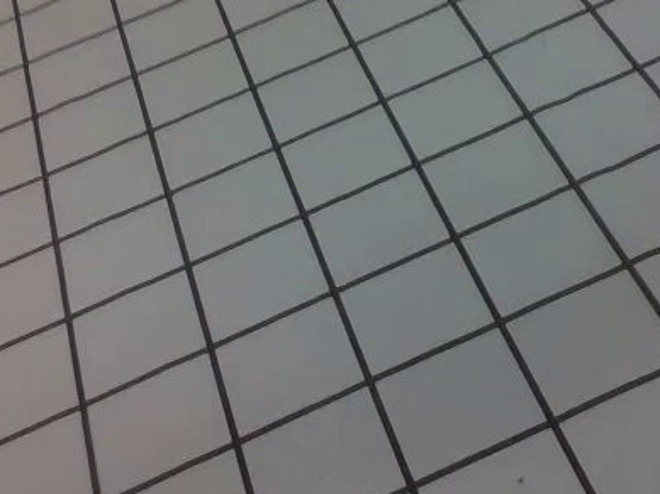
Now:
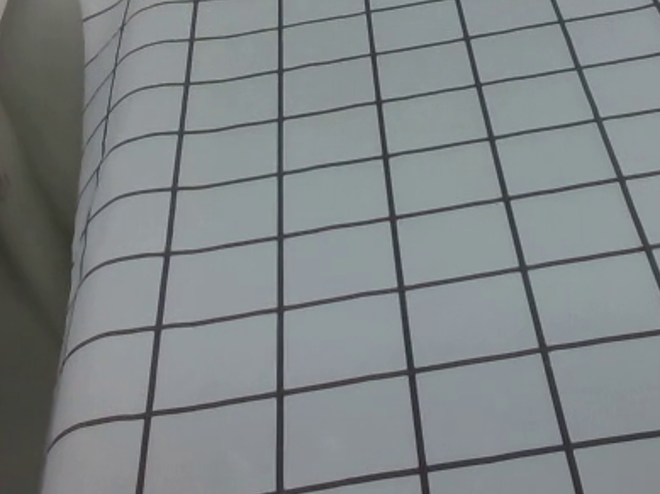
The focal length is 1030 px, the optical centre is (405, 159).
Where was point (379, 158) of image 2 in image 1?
[162, 198]
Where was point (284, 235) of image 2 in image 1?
[72, 315]
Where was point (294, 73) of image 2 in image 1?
[50, 117]
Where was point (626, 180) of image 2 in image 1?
[422, 165]
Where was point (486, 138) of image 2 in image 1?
[271, 148]
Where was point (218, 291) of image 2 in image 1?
[10, 401]
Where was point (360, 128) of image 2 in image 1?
[135, 166]
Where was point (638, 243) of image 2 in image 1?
[446, 234]
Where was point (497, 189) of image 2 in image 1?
[293, 205]
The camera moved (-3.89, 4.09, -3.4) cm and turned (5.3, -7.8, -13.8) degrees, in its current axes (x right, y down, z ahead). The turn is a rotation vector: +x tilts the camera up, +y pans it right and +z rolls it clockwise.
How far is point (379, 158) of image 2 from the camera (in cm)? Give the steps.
Match in image 1: (162, 198)
Lens distortion: small
Corrected for the turn = (162, 198) rotated by (-5.3, 7.8, 13.8) degrees = (291, 250)
Parallax in y = 250 - 158 = 92 px
Pixels from centre = 250 - 159 = 91 px
Depth = (focal length * move down - pixels from centre * move ahead) / parallax = (1030 * 4.09 - 91 * (-3.4)) / 92 = (4212.7 - (-309.4)) / 92 = 4522.1 / 92 = 49.2 cm
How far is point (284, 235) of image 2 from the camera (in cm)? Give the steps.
Match in image 1: (72, 315)
Lens distortion: small
Corrected for the turn = (72, 315) rotated by (-5.3, 7.8, 13.8) degrees = (179, 340)
Parallax in x = 179 - 284 = -105 px
Pixels from centre = 179 - 405 = -226 px
Depth = (focal length * move right - pixels from centre * move ahead) / parallax = (1030 * (-3.89) - (-226) * (-3.4)) / (-105) = (-4006.7 - 768.4) / (-105) = -4775.1 / (-105) = 45.5 cm
